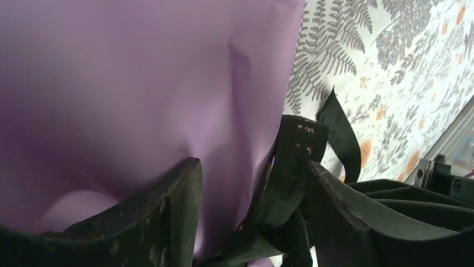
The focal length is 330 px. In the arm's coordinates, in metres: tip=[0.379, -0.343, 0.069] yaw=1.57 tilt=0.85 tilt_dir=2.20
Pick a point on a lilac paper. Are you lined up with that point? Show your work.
Lilac paper: at (140, 40)
Spot straight below the gripper: (229, 152)
Error right in the image ≈ -0.037 m
Error up in the image ≈ 0.059 m
Image right, in the arm's axes = (cos(yaw), sin(yaw)) = (cos(1.57), sin(1.57)) = (0.001, 1.000)
Image up, in the arm's axes = (-sin(yaw), cos(yaw)) = (-1.000, 0.001)
Move = error right × image right + error up × image up = -0.037 × (0.001, 1.000) + 0.059 × (-1.000, 0.001) = (-0.059, -0.037) m
Target = tip + move = (0.379, -0.343) + (-0.059, -0.037) = (0.320, -0.380) m
Distance to move = √((-0.059)² + (-0.037)²) = 0.070 m
Lined up (within 0.02 m)? 0.070 ≥ 0.02, so no
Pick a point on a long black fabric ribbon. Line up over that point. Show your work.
Long black fabric ribbon: at (273, 229)
Spot straight below the gripper: (229, 152)
Error right in the image ≈ 0.012 m
Error up in the image ≈ -0.042 m
Image right, in the arm's axes = (cos(yaw), sin(yaw)) = (cos(1.57), sin(1.57)) = (0.001, 1.000)
Image up, in the arm's axes = (-sin(yaw), cos(yaw)) = (-1.000, 0.001)
Move = error right × image right + error up × image up = 0.012 × (0.001, 1.000) + (-0.042) × (-1.000, 0.001) = (0.042, 0.012) m
Target = tip + move = (0.379, -0.343) + (0.042, 0.012) = (0.421, -0.331) m
Distance to move = √(0.042² + 0.012²) = 0.044 m
Already lined up (within 0.02 m)? 0.044 ≥ 0.02, so no
